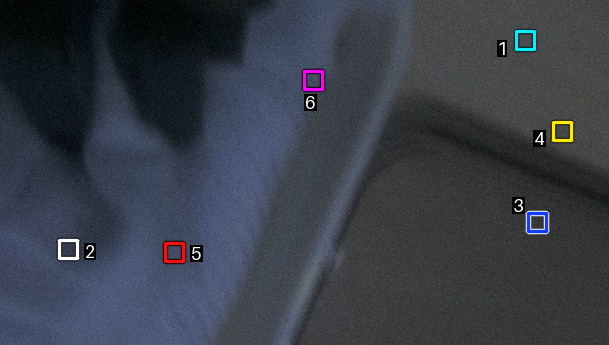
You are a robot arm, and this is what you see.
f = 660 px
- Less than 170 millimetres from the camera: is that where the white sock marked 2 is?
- Yep
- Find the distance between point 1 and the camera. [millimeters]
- Roughly 204 millimetres.
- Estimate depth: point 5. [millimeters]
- Maybe 94 millimetres.
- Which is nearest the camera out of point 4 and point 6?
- Point 6 is in front.
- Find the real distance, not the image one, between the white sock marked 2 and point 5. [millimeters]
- approx 15 millimetres
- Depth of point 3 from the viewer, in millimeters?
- Around 220 millimetres.
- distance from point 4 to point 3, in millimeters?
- My estimate is 29 millimetres.
